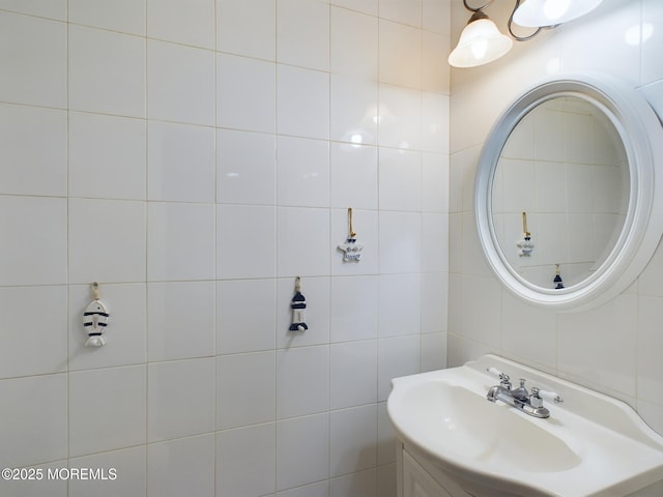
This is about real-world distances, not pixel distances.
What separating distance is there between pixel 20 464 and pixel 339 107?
5.03 feet

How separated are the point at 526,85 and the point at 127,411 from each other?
1700 millimetres

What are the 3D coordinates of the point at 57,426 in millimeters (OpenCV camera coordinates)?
(-813, 527, 967)

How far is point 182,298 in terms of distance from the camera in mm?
1081

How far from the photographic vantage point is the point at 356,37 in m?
1.29

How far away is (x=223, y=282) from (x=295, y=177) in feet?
1.51

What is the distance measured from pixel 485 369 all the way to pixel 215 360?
0.99 meters

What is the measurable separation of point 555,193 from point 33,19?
1.66 meters

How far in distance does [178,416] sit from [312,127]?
3.66ft

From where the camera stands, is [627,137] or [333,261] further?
[333,261]

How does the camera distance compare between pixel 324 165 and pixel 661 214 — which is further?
pixel 324 165

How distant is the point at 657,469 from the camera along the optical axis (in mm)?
730

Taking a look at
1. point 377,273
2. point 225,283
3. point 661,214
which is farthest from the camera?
point 377,273

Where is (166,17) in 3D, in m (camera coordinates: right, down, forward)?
(-0.54, -0.75, 1.06)

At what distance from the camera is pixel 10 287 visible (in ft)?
3.05

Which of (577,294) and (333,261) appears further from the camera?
(333,261)

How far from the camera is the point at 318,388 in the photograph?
125 centimetres

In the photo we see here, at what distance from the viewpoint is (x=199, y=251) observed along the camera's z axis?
1096mm

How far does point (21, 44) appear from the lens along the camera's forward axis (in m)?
0.94

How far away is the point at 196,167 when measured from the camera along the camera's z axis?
3.59ft

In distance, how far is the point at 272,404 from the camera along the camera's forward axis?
3.90 feet

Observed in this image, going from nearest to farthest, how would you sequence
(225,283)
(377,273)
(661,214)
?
(661,214)
(225,283)
(377,273)

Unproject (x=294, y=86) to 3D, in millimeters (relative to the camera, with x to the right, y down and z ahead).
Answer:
(-137, -602, 1209)
